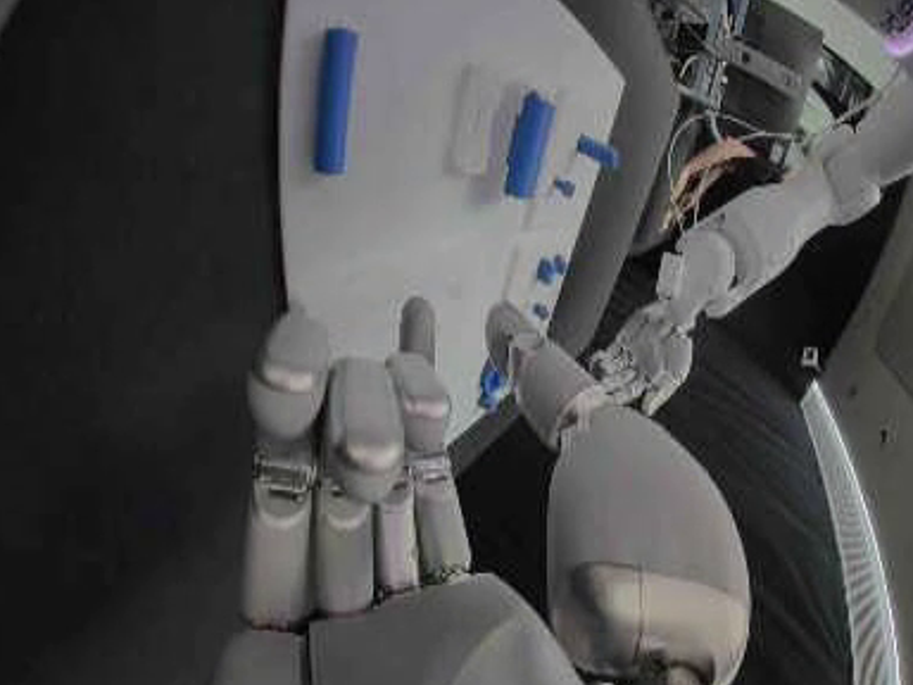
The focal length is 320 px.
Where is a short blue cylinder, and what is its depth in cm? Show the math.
Position in the image: (533, 127)
Opposite edges: (515, 197), (541, 95)
Apparent span = √((541 - 515)² + (197 - 95)²) = 105 px
Actual span ≈ 5.9 cm
Distance from the camera = focal length · actual span / apparent span = 320 · 5.9 / 105 = 18.0 cm
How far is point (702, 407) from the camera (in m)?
1.44
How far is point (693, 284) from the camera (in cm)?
36.6
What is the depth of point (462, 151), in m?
0.19
